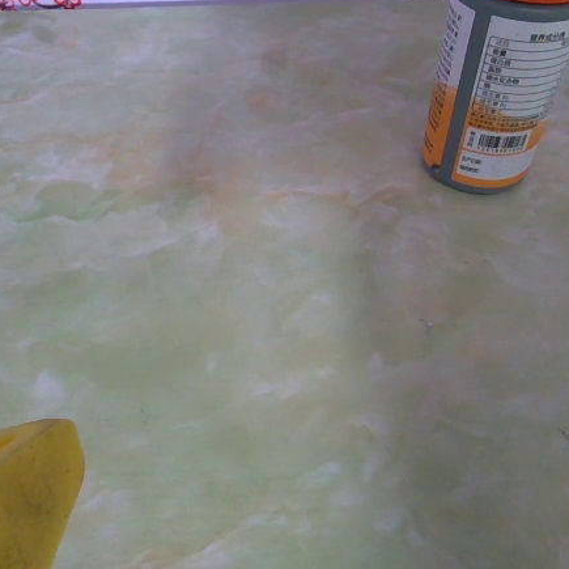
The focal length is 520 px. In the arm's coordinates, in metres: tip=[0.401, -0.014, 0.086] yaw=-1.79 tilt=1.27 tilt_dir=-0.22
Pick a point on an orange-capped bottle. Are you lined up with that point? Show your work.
Orange-capped bottle: pixel (519, 5)
Going straight down, the gripper lands at: (333, 530)
Gap right in the image ≈ 0.063 m
Gap up in the image ≈ 0.145 m
Image right, in the arm's axes = (cos(yaw), sin(yaw)) = (cos(-1.79), sin(-1.79)) = (-0.217, -0.976)
Image up, in the arm's axes = (-sin(yaw), cos(yaw)) = (0.976, -0.217)
Move = gap right × image right + gap up × image up = 0.063 × (-0.217, -0.976) + 0.145 × (0.976, -0.217) = (0.128, -0.093) m
New position = tip + move = (0.401, -0.014) + (0.128, -0.093) = (0.529, -0.107) m
Length of the move = √(0.128² + (-0.093)²) = 0.158 m
Lined up (within 0.02 m)? 0.158 ≥ 0.02, so no
